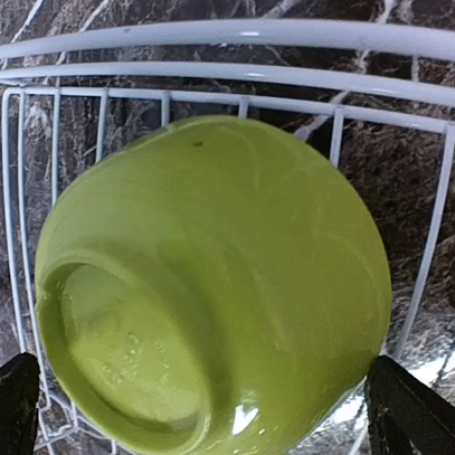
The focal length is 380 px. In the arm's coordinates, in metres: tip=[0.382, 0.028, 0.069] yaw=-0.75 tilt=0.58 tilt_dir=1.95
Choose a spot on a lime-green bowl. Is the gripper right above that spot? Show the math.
Lime-green bowl: at (214, 284)
Spot straight below the gripper: (203, 382)
Gap right in the image ~ 0.009 m
Gap up in the image ~ 0.036 m
Image right, in the arm's axes = (cos(yaw), sin(yaw)) = (cos(-0.75), sin(-0.75)) = (0.732, -0.682)
Image up, in the arm's axes = (-sin(yaw), cos(yaw)) = (0.682, 0.732)
Move = gap right * image right + gap up * image up = 0.009 * (0.732, -0.682) + 0.036 * (0.682, 0.732) = (0.031, 0.020) m
Goal = tip + move = (0.382, 0.028) + (0.031, 0.020) = (0.413, 0.048) m
Distance to move = sqrt(0.031**2 + 0.020**2) = 0.037 m
Lined up (within 0.02 m)? 0.037 >= 0.02, so no
